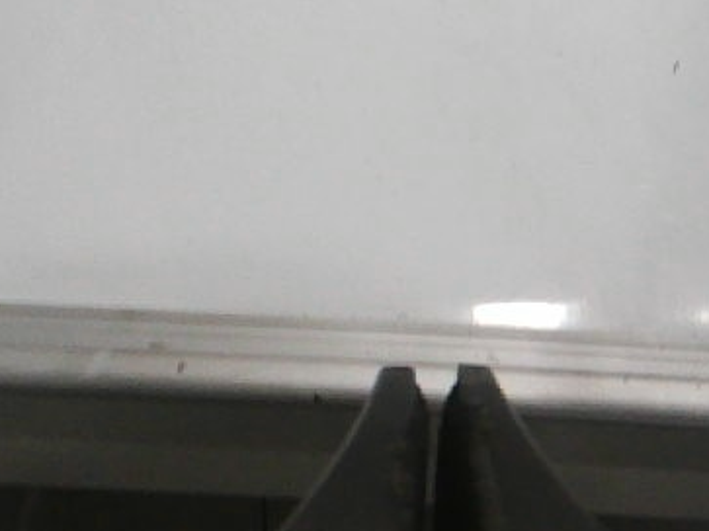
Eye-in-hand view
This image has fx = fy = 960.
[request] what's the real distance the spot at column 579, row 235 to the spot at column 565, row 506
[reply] 173 mm
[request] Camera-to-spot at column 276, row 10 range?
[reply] 255 mm
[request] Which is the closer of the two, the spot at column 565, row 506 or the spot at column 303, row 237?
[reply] the spot at column 565, row 506
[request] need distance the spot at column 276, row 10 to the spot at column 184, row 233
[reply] 64 mm
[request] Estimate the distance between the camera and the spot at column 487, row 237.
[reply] 249 mm
